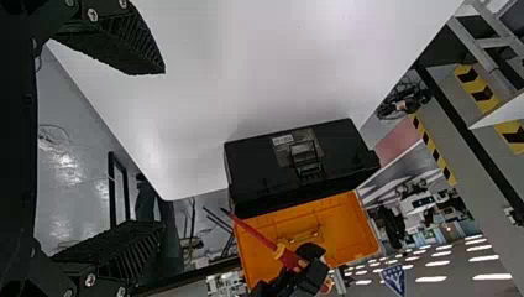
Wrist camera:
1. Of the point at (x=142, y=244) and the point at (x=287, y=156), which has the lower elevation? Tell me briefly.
The point at (x=287, y=156) is lower.
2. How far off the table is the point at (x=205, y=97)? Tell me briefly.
Its height is 0.0 cm.
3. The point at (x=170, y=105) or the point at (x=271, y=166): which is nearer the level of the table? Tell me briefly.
It's the point at (x=170, y=105).
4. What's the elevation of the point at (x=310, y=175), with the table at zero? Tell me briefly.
Its height is 12.8 cm.
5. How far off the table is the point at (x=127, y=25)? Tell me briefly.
It's 14.3 cm up.
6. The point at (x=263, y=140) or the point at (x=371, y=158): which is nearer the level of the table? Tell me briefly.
The point at (x=263, y=140) is lower.
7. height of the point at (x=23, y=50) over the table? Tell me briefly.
Its height is 19.8 cm.
